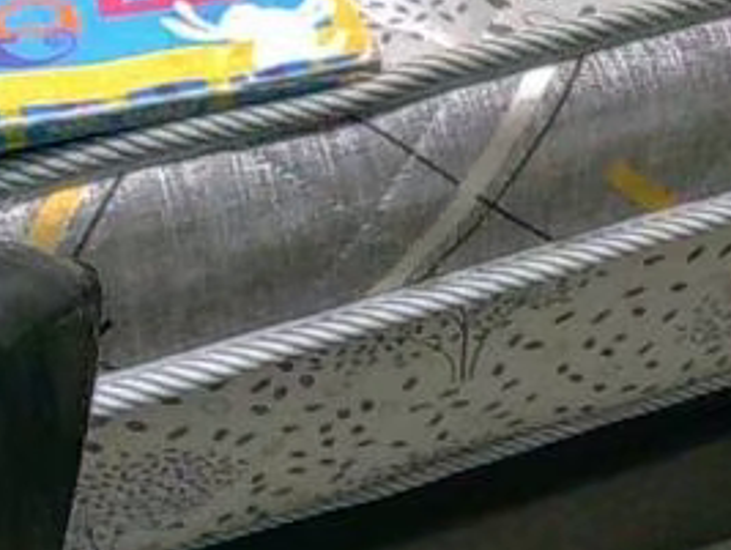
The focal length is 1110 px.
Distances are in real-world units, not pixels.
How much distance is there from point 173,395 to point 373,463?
0.114 meters

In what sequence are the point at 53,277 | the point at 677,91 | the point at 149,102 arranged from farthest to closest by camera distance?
1. the point at 677,91
2. the point at 149,102
3. the point at 53,277

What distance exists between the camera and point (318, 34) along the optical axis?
12.83 inches

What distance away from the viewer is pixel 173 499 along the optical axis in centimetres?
39.7

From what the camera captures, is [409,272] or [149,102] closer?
[149,102]

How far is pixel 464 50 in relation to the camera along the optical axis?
0.325 metres

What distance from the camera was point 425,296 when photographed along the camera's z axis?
350 mm

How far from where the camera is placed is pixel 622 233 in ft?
1.181

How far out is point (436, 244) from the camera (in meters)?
0.342

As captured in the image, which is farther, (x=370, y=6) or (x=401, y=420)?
(x=401, y=420)

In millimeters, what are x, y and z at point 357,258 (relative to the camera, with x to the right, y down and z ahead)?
(-2, -5, 336)

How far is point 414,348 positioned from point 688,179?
0.104 m

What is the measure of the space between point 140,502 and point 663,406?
0.751 ft

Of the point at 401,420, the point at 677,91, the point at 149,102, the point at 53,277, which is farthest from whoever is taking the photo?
the point at 401,420

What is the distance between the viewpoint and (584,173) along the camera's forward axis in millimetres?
345

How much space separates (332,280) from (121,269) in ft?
0.210

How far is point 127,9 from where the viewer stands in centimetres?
32.6

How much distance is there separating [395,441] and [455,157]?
0.433 feet

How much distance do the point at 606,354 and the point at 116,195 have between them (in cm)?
19.9

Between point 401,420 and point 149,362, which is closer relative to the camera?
point 149,362

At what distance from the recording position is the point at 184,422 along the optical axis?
0.358m

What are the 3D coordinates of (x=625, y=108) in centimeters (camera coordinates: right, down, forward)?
(8.0, -5.1, 34.0)

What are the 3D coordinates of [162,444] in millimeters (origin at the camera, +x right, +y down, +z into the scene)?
(-66, 55, 363)
